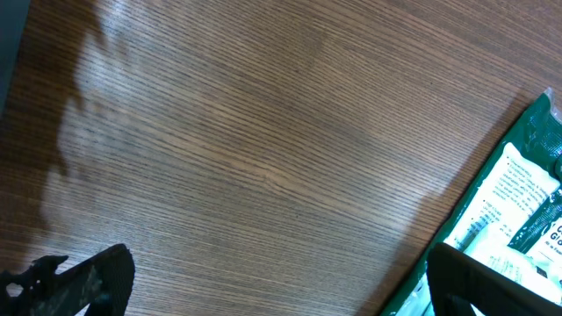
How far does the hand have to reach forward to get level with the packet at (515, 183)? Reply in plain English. For the fingertips to be even with the packet at (515, 183), the arm must advance 10.1 centimeters.
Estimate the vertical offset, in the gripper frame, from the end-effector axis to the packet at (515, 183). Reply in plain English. The up/down offset of the packet at (515, 183) from the tool axis, in the tool frame, is 3.2 centimeters down.
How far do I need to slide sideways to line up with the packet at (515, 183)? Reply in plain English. To be in line with the packet at (515, 183), the fingertips should slide 16.6 centimeters right.
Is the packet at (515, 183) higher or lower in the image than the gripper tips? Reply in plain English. In the image, the packet at (515, 183) appears higher than the gripper tips.
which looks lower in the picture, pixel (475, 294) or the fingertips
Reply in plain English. Pixel (475, 294) is lower in the picture.
